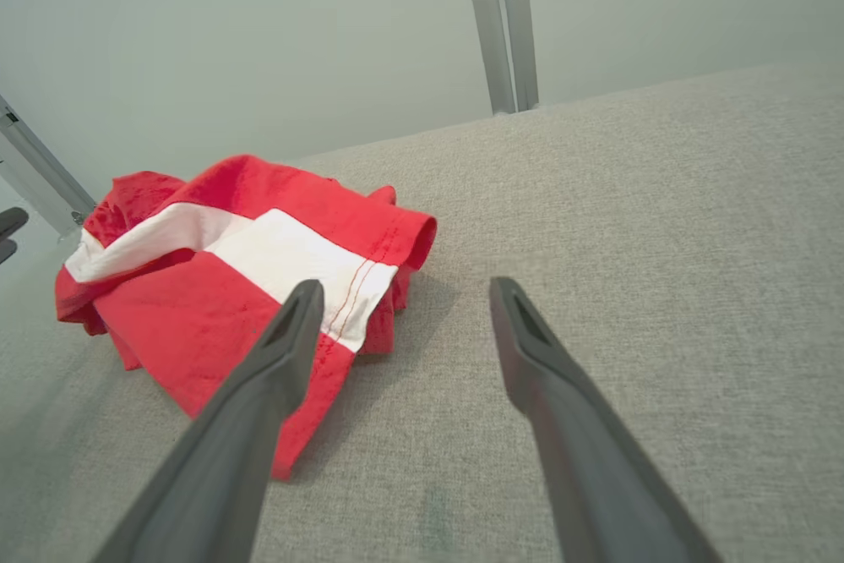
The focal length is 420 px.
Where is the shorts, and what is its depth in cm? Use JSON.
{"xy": [223, 292], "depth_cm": 19.7}
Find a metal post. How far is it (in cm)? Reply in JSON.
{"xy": [494, 30], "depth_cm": 59.8}
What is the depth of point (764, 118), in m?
0.262
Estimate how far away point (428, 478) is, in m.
0.166
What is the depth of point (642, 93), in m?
0.347
